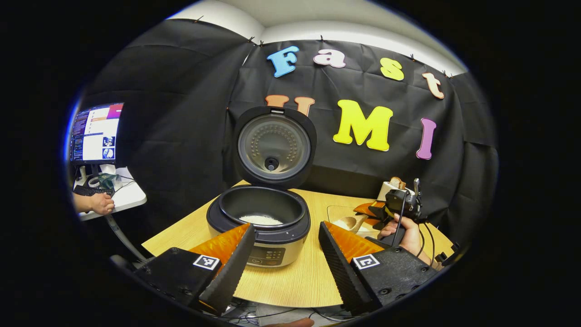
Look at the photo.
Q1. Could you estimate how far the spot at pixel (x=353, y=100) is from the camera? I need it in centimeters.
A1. 68.0

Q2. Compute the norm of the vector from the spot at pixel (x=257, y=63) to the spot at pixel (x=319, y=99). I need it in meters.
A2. 0.596

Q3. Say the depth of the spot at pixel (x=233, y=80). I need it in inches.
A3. 31.8

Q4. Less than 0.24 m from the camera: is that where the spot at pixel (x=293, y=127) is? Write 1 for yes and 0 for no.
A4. 0

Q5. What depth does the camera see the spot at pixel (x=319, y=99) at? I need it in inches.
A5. 29.3

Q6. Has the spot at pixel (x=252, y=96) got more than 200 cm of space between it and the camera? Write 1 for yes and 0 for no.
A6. 0

